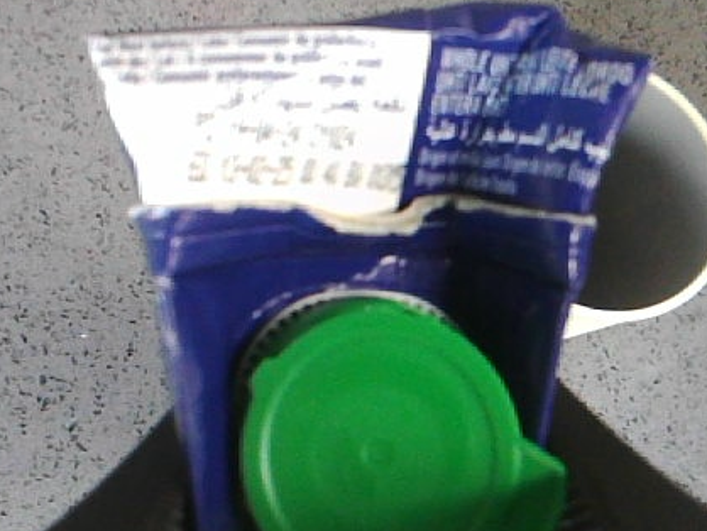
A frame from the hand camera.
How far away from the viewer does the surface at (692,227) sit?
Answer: around 257 mm
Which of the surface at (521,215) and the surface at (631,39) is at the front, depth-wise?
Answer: the surface at (521,215)
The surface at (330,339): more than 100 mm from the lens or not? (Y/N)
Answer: N
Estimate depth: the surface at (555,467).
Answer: around 86 mm
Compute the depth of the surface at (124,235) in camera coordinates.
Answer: around 327 mm
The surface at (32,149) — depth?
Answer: around 330 mm
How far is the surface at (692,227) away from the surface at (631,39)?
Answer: around 136 mm
